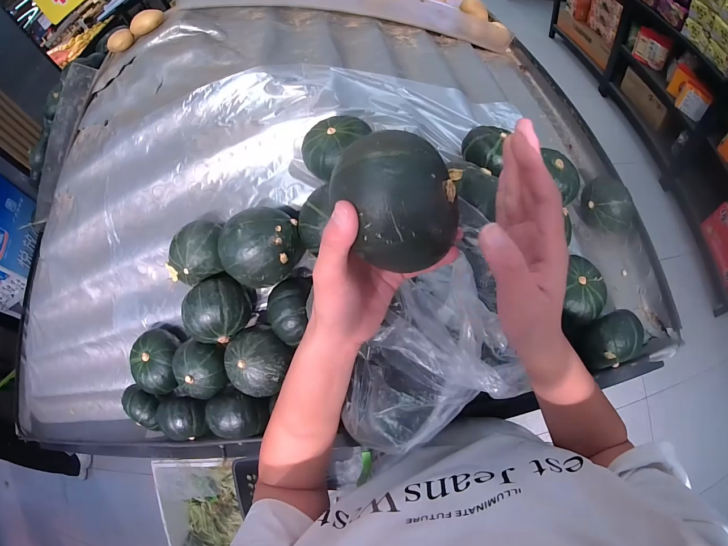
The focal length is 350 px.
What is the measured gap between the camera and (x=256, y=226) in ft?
1.255

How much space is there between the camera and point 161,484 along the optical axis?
3.354ft

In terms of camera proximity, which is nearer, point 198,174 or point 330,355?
point 330,355

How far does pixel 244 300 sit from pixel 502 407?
1.234 ft

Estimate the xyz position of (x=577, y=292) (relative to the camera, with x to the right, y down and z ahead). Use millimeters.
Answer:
(257, 16, 364)

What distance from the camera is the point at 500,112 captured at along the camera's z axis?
1.870 ft

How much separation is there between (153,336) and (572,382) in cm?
53.7

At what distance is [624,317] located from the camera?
341 millimetres

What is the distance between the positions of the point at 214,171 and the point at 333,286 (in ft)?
1.191

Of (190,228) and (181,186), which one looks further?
(181,186)

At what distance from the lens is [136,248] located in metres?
0.490

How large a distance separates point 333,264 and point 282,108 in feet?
1.165

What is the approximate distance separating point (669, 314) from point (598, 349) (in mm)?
183

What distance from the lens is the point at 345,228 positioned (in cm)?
19.0

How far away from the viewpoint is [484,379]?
25.8 centimetres

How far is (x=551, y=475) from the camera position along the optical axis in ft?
0.689

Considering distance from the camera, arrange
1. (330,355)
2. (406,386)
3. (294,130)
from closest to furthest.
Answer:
(330,355) → (406,386) → (294,130)

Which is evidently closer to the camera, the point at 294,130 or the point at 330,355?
the point at 330,355

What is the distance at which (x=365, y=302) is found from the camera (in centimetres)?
26.1

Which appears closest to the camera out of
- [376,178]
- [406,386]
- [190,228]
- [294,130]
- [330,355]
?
[376,178]

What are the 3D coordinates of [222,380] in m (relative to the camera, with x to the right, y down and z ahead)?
(-0.190, 0.139, 0.421)

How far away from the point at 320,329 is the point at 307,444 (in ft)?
0.426

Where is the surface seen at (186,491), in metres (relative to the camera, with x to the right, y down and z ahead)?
(-0.718, 0.838, 1.049)
